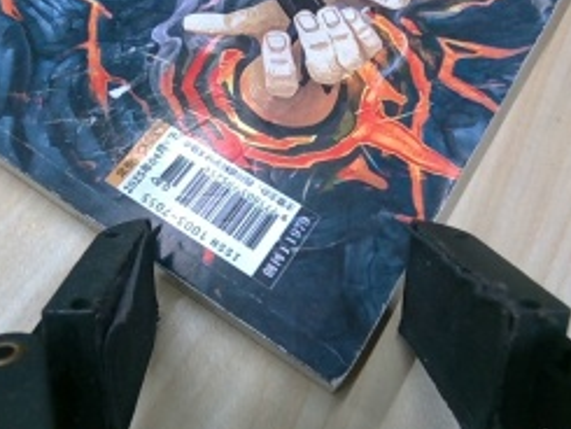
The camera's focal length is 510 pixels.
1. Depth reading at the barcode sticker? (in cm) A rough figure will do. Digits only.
10
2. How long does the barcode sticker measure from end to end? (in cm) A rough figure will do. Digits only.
4
